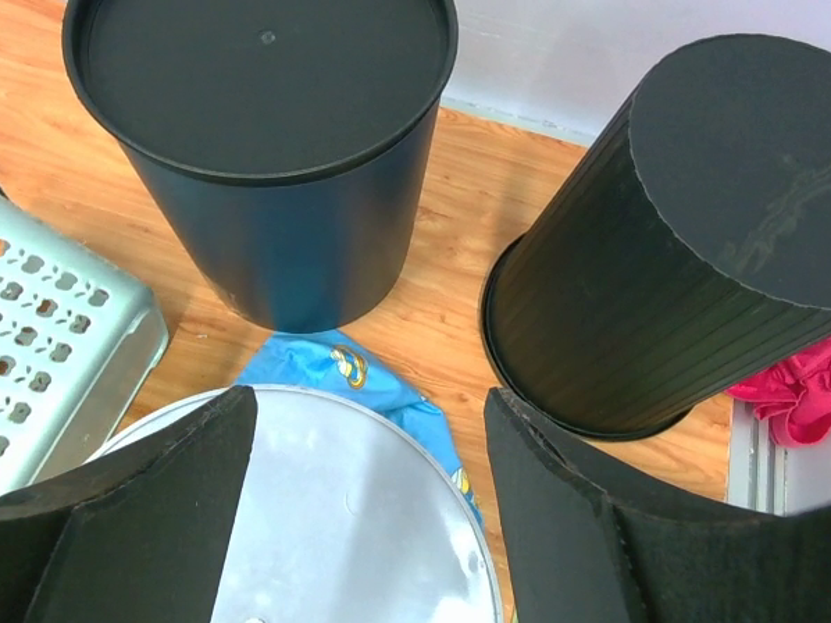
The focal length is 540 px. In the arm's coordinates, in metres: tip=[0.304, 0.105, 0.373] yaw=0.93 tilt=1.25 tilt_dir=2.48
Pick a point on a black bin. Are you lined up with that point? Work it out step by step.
Black bin: at (676, 238)
Where the gripper would land if lowered vertically: (363, 452)
Error right in the picture ≈ 0.158 m
Error up in the picture ≈ 0.109 m
Picture right, in the arm's axes = (cos(yaw), sin(yaw)) = (cos(0.93), sin(0.93)) = (0.598, 0.802)
Picture up, in the arm's axes = (-sin(yaw), cos(yaw)) = (-0.802, 0.598)
Move = error right × picture right + error up × picture up = 0.158 × (0.598, 0.802) + 0.109 × (-0.802, 0.598) = (0.007, 0.192) m
Goal = tip + move = (0.304, 0.105) + (0.007, 0.192) = (0.311, 0.297) m
Length of the move = √(0.007² + 0.192²) = 0.192 m
Lined up (within 0.02 m)? 0.192 ≥ 0.02, so no
